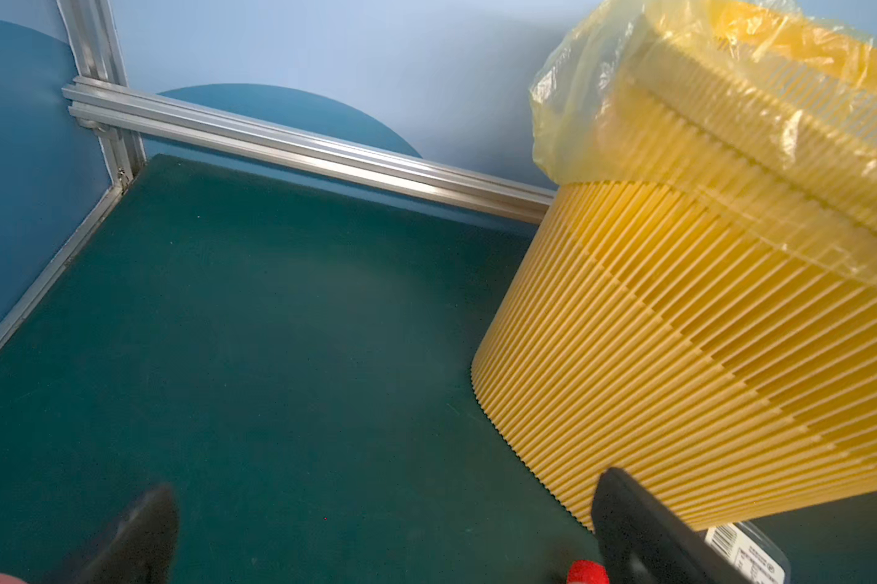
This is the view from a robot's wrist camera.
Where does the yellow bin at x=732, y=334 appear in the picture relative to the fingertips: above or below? above
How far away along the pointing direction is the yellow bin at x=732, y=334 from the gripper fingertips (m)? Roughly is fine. roughly 0.10m
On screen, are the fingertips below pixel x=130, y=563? no
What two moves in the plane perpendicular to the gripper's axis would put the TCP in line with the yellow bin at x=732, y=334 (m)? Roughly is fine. right: 0.17m, then down: 0.03m
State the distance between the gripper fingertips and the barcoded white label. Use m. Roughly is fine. roughly 0.37m
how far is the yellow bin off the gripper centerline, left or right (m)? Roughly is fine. right: 0.17m
